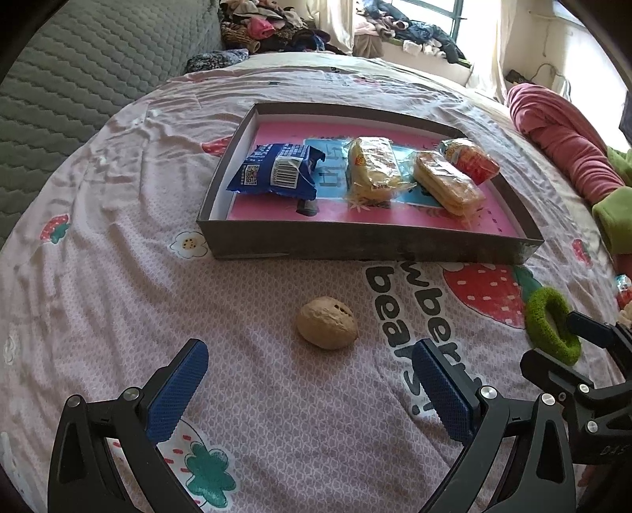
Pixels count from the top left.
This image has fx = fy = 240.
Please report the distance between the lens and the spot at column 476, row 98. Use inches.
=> Roughly 30.4 inches.
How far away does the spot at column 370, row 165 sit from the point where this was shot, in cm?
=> Roughly 18.8 centimeters.
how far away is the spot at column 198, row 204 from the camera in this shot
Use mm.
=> Roughly 199 millimeters.
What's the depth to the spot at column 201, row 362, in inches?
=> Roughly 4.0 inches.
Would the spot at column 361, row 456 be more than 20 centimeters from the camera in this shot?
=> No.
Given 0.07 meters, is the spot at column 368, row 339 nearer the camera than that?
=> No.
